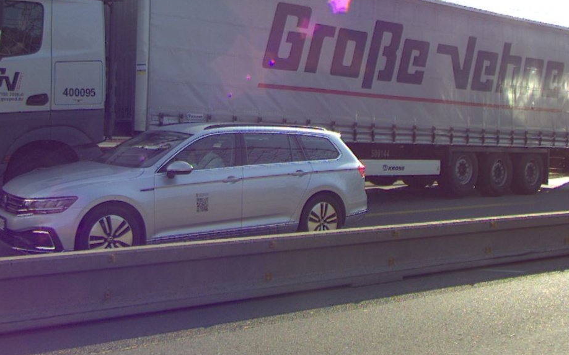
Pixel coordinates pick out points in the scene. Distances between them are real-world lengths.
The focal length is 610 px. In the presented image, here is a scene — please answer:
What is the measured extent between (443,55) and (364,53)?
2.36m

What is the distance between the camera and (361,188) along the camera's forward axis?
814cm

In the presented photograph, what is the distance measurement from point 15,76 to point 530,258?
21.6 feet

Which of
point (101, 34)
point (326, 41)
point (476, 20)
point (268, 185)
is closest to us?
point (268, 185)

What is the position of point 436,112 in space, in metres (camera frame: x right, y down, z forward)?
(3.07, -1.31, 13.26)

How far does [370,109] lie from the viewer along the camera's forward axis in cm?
1185

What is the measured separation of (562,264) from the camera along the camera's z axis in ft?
24.1

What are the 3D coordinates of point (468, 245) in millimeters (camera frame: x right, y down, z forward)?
(1986, 705, 7270)

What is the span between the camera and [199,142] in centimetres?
823

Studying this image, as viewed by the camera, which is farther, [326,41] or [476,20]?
[476,20]

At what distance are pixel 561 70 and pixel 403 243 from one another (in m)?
11.6

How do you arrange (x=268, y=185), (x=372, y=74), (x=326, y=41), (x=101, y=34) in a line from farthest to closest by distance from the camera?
(x=372, y=74) > (x=326, y=41) > (x=101, y=34) > (x=268, y=185)

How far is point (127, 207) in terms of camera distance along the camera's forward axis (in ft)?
19.5

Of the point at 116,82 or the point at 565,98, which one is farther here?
the point at 565,98

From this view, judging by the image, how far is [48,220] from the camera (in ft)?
19.2

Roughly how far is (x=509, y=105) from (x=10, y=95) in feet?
37.4

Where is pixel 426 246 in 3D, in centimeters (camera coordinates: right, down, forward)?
(143, 67, 675)

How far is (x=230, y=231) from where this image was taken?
6.95 meters

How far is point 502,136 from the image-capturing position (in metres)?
14.8

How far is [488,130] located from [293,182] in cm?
841

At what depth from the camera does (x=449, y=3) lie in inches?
524

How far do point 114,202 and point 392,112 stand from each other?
7630 millimetres

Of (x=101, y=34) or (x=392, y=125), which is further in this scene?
(x=392, y=125)
